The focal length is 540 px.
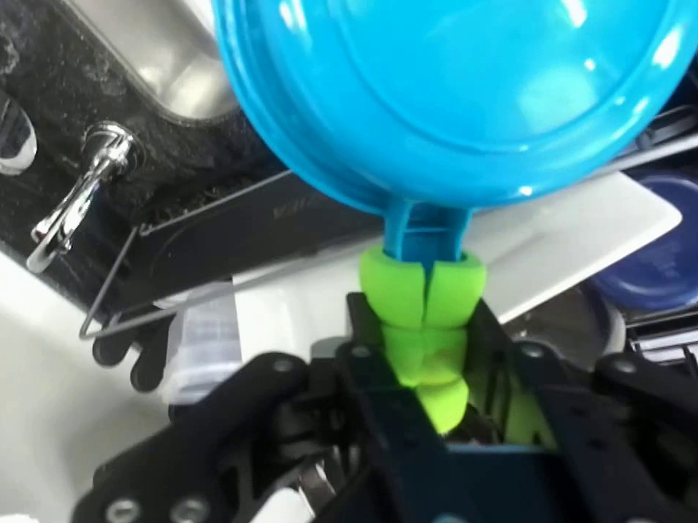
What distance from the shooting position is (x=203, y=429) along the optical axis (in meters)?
0.096

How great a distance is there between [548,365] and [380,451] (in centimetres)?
5.5

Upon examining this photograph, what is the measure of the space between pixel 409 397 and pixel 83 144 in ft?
1.482

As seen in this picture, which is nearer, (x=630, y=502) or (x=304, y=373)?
(x=630, y=502)

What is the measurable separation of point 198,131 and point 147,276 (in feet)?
0.439

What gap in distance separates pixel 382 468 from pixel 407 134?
0.213ft

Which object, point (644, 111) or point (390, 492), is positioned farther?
point (644, 111)

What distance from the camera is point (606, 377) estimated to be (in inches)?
4.83

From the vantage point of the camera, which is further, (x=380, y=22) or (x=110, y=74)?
(x=110, y=74)

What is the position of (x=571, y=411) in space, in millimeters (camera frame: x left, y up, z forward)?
(-40, -27, 99)

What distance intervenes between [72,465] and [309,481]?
189 millimetres

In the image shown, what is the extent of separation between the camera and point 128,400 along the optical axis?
0.474 meters

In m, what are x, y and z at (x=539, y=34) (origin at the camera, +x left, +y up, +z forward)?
(-0.038, 0.045, 0.109)

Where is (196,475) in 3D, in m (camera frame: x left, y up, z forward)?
(0.025, -0.035, 0.085)

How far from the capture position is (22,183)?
438 millimetres

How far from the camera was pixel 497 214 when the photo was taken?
22.5 centimetres

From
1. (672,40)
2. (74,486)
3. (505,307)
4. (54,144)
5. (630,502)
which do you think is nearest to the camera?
(630,502)

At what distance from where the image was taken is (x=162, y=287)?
0.349 metres

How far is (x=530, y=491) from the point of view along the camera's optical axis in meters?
0.087

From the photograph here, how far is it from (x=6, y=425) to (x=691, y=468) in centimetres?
43.3

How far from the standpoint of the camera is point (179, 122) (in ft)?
1.419

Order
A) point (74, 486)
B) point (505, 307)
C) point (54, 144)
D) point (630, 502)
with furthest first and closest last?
1. point (54, 144)
2. point (74, 486)
3. point (505, 307)
4. point (630, 502)

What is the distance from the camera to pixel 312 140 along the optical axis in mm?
119
